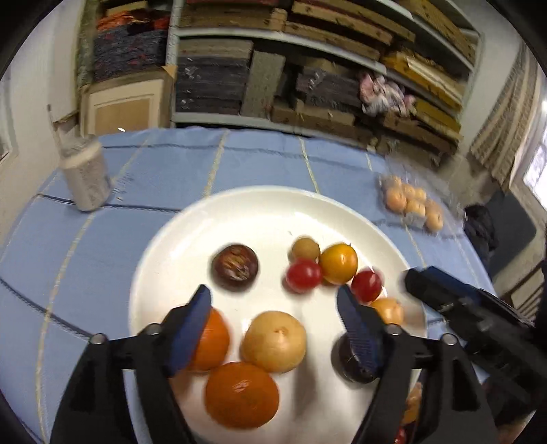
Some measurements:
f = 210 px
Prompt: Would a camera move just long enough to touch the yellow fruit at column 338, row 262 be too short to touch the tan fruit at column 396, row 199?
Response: Yes.

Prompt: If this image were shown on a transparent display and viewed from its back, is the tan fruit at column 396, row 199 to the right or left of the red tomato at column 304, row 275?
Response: Left.

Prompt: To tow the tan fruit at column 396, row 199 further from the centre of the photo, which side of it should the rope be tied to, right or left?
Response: Right.

